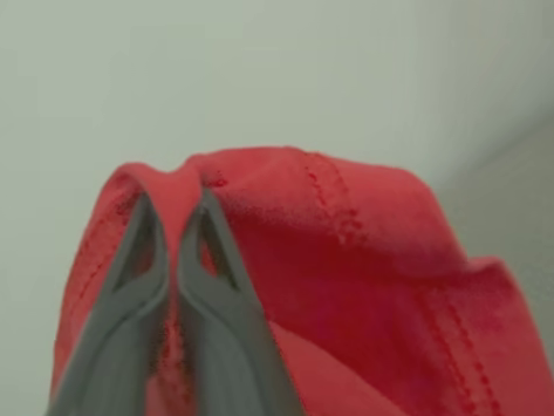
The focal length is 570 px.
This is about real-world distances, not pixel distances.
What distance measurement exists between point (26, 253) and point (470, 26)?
0.731m

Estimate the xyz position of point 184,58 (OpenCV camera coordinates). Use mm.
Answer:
(-107, -179, 656)

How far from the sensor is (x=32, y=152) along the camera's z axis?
1.799 ft

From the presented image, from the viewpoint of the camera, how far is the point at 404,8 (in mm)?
845

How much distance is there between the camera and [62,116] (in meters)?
0.564

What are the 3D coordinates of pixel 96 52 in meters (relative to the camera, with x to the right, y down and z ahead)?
(-0.190, -0.168, 0.576)

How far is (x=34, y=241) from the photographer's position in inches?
22.38

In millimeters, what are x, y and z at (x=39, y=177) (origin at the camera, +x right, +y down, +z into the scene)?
(-245, -32, 559)

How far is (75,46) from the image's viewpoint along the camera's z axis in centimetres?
55.8

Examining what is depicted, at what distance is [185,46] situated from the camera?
2.148 ft

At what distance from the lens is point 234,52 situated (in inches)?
27.83

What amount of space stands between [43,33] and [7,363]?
0.352 m

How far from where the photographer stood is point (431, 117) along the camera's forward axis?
102.1cm

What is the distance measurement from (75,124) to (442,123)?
0.689 meters

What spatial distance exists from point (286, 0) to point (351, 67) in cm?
16.2

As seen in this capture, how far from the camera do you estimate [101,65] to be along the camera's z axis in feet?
1.914
